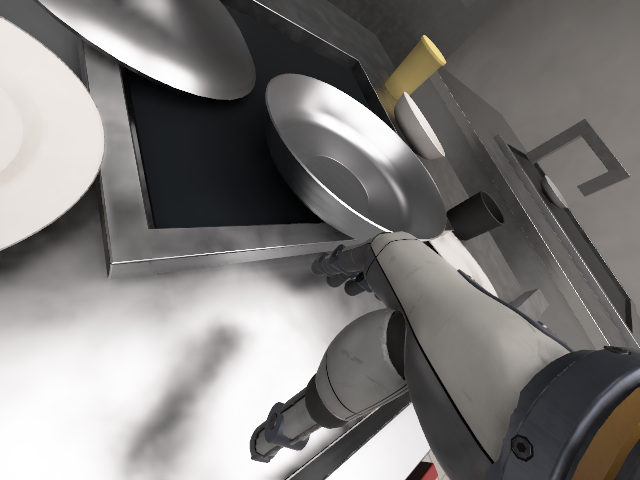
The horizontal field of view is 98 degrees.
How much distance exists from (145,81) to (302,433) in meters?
0.401

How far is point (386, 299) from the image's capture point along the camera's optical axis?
0.109 m

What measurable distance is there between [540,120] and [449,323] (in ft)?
10.879

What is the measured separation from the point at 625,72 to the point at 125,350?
3.418 m

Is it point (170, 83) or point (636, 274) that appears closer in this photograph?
point (170, 83)

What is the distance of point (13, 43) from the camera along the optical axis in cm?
23.5

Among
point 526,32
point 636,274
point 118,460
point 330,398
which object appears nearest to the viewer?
point 330,398

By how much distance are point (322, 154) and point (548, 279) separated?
142.0cm

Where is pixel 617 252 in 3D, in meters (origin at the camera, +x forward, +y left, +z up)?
(2.211, -2.377, -0.100)

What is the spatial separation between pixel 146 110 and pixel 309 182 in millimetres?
207

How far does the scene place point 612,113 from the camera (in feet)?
7.156

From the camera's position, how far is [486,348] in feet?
0.222

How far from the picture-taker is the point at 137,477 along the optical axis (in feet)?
0.625

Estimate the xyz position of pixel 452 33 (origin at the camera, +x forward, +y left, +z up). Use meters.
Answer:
(2.388, -1.143, 1.782)

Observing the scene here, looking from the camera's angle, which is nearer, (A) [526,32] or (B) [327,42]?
(B) [327,42]

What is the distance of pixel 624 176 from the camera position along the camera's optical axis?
1643 millimetres

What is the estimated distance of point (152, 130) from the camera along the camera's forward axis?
0.308 metres

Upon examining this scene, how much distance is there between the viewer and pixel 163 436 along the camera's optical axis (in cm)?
20.8

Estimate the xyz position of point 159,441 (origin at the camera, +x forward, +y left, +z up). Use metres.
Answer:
(0.205, 0.119, -0.149)

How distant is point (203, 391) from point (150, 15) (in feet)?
1.308

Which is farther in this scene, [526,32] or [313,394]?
[526,32]

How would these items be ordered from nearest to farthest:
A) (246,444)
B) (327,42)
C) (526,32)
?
(246,444), (327,42), (526,32)

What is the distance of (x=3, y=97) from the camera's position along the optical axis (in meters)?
0.223
